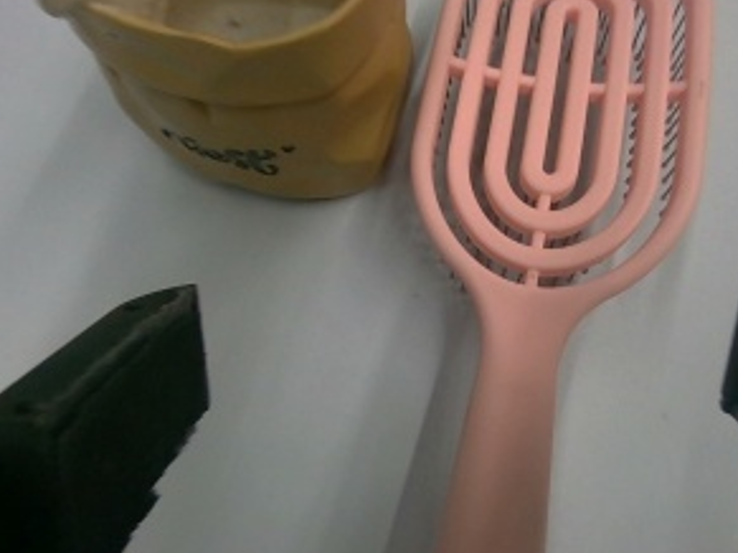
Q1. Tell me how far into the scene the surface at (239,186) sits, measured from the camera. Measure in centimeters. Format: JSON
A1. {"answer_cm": 17.3}

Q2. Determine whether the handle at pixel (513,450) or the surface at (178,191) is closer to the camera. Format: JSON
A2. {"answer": "handle at pixel (513,450)"}

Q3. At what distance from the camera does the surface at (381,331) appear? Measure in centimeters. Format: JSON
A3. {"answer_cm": 16.7}

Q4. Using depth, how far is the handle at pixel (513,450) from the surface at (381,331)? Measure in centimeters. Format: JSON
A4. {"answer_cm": 5.5}

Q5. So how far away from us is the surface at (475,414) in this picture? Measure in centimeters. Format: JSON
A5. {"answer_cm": 13.3}

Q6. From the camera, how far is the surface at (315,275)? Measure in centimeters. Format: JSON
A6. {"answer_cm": 17.3}

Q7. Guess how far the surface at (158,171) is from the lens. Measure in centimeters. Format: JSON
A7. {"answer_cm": 18.9}

